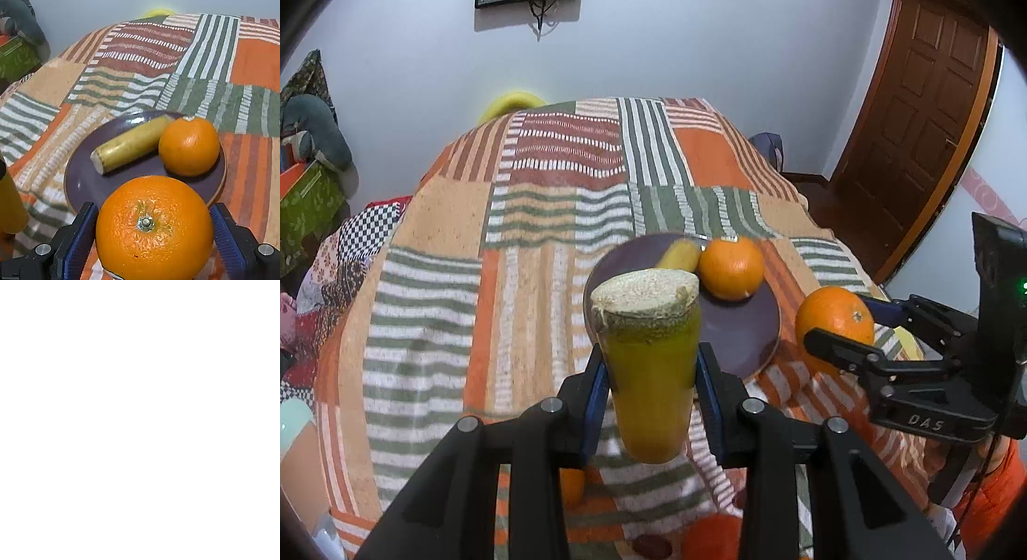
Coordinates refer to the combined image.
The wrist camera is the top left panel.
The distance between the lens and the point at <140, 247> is 8.3 centimeters.
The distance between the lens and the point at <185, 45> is 45.0 centimeters.
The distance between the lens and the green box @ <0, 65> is 116.5 centimeters.
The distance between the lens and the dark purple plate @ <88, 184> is 25.2 centimeters.
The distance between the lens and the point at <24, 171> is 30.7 centimeters.
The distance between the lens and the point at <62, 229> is 8.6 centimeters.
